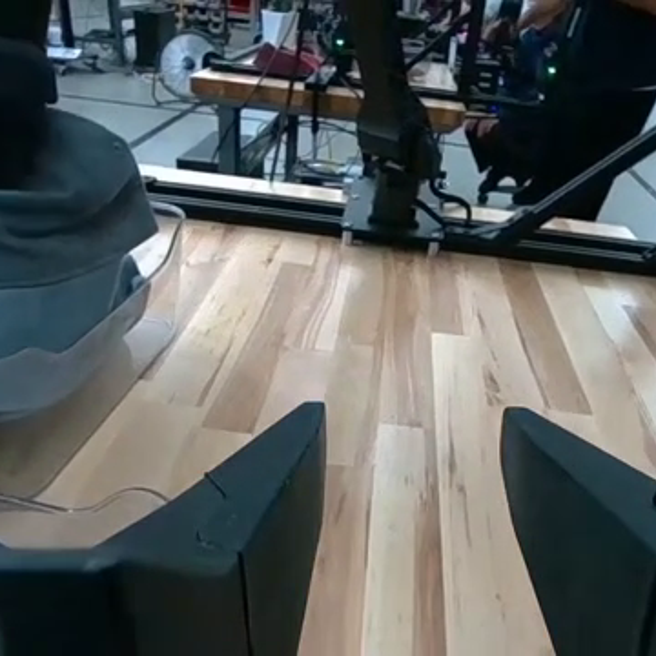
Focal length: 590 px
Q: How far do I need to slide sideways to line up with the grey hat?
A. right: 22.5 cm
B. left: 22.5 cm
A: B.
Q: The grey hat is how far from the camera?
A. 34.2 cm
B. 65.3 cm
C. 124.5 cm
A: A.
